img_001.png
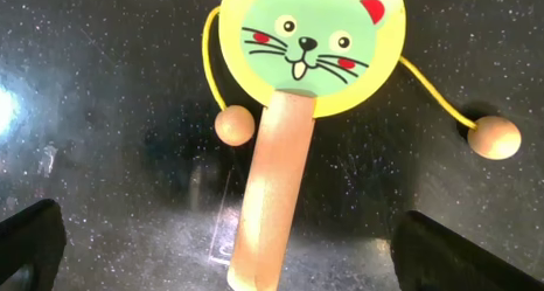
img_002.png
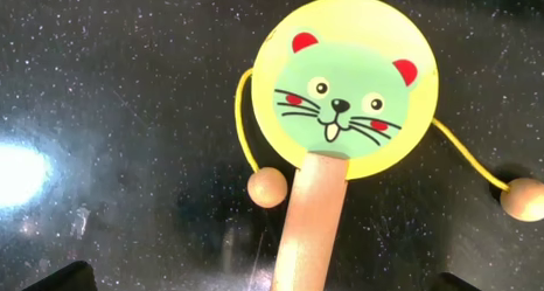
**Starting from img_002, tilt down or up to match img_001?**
Down.

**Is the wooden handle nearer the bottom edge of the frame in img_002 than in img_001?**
Yes.

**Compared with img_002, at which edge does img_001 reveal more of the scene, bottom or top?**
Bottom.

